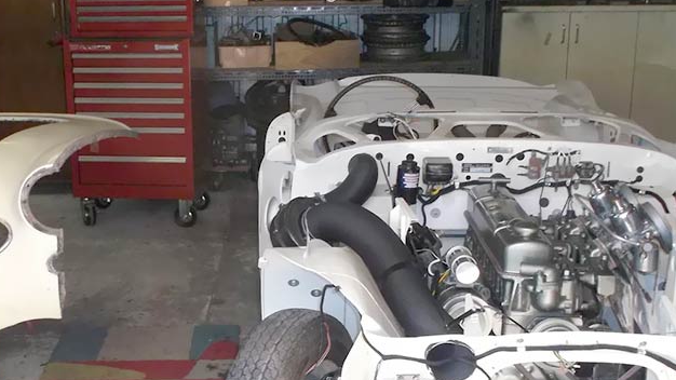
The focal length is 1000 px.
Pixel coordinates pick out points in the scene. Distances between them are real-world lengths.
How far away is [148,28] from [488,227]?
3004 mm

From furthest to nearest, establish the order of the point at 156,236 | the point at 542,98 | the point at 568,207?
the point at 156,236 → the point at 542,98 → the point at 568,207

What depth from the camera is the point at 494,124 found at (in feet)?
11.9

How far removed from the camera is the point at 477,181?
2.92 meters

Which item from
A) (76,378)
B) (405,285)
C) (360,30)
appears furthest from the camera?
(360,30)

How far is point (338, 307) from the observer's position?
10.1ft

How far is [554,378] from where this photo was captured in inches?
93.3

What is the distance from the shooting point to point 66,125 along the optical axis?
11.5 ft

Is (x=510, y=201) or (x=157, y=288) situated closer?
(x=510, y=201)

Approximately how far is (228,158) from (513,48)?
72.8 inches

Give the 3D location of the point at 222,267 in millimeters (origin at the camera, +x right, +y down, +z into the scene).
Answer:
(-535, 359, 4631)

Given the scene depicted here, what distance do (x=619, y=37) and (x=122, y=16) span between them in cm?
290

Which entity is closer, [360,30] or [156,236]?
[156,236]

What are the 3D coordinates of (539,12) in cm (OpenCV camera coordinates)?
(116, -102, 599)

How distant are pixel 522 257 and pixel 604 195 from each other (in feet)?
1.01

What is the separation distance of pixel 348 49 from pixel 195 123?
1129 mm

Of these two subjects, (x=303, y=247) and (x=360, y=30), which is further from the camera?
(x=360, y=30)

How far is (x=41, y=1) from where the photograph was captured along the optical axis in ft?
19.5

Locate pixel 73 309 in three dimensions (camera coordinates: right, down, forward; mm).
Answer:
(-1089, 492, 4053)

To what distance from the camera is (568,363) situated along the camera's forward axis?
231 cm

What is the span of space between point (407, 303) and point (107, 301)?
2.27 m

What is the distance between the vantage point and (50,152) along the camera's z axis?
10.3ft

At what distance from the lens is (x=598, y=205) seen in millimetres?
2497
